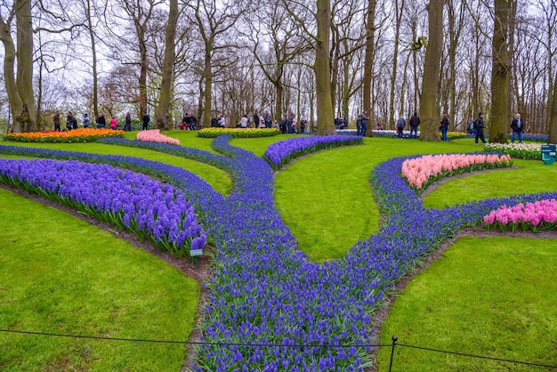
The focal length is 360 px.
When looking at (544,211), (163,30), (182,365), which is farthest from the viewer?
(163,30)

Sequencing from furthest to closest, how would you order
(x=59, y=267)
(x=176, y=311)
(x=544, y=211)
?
1. (x=544, y=211)
2. (x=59, y=267)
3. (x=176, y=311)

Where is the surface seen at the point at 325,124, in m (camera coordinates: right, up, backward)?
(2.30, 3.04, -17.88)

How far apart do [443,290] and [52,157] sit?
12078 mm

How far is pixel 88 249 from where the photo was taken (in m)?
5.17

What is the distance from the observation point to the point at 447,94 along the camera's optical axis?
3591 cm

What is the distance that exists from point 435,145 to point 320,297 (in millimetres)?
14420

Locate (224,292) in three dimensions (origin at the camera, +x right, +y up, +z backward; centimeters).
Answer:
(-56, -111, -378)

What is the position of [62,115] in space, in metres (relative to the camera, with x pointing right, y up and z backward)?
(-28.58, 9.37, -48.12)

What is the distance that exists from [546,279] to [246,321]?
3.82m

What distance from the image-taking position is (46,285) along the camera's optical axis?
4203 millimetres

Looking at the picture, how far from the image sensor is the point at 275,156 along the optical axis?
434 inches

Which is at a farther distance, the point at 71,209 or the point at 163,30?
the point at 163,30

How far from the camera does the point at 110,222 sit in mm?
6121

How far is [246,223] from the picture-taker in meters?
5.46

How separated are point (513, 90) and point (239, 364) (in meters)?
43.8

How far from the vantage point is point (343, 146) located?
52.0ft

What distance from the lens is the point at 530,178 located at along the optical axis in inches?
388

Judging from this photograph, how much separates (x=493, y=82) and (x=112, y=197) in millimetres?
17480

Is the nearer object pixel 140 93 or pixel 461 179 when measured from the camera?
pixel 461 179

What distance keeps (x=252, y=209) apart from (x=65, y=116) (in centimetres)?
5251

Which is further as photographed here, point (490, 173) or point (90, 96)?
point (90, 96)

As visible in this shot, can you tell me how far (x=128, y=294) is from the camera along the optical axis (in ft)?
13.5
